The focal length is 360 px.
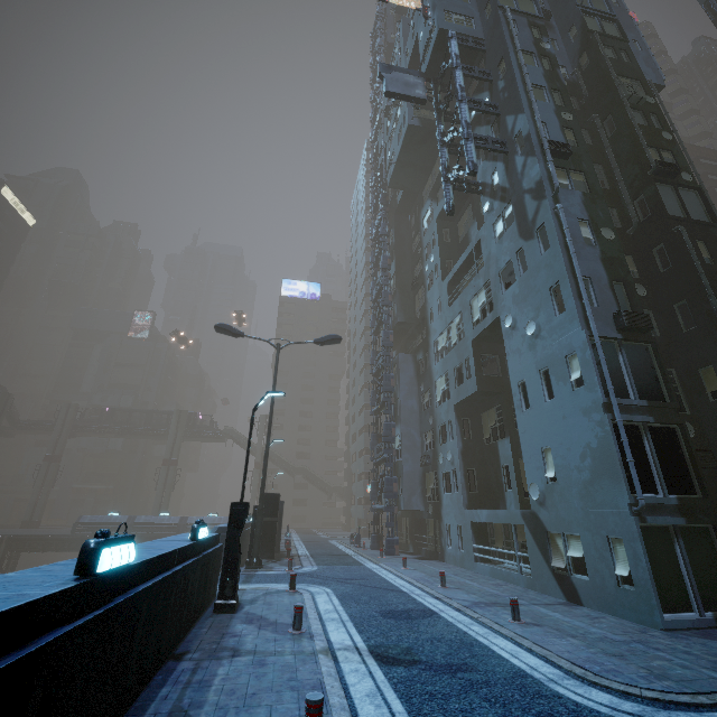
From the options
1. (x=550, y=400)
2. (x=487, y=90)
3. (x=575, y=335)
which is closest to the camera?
(x=575, y=335)

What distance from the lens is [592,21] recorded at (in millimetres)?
23141

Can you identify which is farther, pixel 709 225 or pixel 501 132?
pixel 501 132

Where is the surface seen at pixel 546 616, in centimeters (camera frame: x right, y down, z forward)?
(545, 750, 1041)

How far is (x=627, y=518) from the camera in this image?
10.4 metres

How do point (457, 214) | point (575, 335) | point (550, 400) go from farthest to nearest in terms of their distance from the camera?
point (457, 214)
point (550, 400)
point (575, 335)

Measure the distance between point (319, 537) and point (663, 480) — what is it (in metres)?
38.1

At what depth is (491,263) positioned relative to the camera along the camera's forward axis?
19234 mm

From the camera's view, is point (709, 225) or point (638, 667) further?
point (709, 225)

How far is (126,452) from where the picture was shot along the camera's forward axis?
67688 millimetres

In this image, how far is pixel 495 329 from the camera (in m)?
19.4

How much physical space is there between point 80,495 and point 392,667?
257 feet

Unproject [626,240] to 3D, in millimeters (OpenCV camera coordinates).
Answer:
(13051, -5749, 17438)

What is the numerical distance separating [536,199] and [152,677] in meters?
19.6

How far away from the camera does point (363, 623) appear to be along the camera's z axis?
9719 mm

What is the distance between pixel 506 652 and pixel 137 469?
7670 centimetres

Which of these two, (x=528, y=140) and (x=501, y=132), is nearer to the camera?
(x=528, y=140)

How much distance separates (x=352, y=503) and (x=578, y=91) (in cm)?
5053

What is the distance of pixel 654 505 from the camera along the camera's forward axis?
417 inches

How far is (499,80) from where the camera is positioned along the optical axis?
66.0 ft

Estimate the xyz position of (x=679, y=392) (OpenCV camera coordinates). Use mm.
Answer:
(13010, 1385, 14531)

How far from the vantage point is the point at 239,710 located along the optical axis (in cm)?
541

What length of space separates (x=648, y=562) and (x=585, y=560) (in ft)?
7.30
